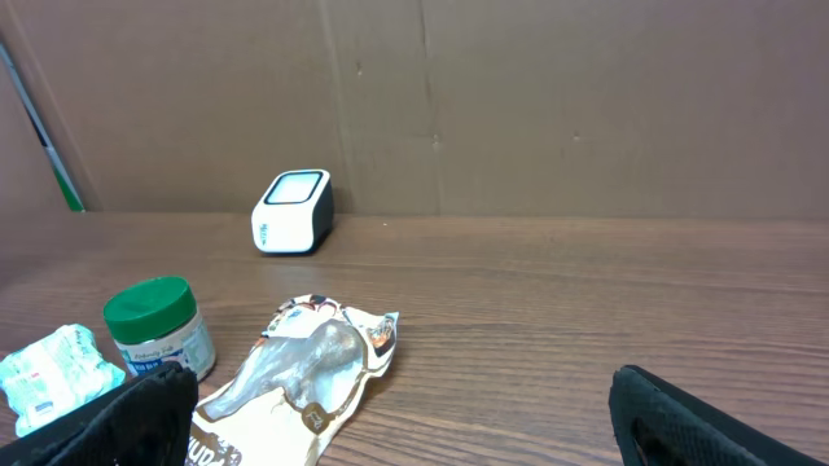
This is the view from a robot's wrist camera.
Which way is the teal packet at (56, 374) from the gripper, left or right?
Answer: left
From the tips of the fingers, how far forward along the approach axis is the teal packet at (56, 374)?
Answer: 0.214 m
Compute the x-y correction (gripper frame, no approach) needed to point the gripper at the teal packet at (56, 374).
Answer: left by 0.321 m and down by 0.203 m
